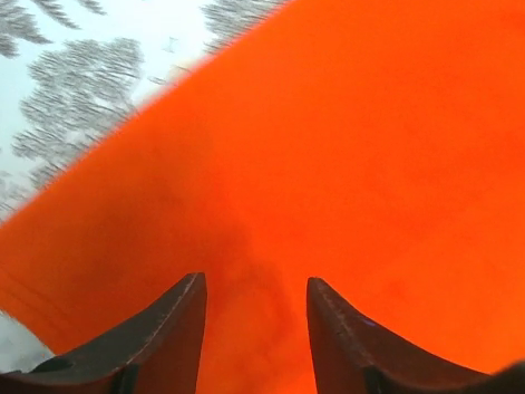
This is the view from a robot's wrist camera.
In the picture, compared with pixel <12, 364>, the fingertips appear higher.
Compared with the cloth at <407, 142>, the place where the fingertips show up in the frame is lower.
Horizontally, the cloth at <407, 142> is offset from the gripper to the right.
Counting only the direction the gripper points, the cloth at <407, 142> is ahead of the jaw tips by 8.2 cm.
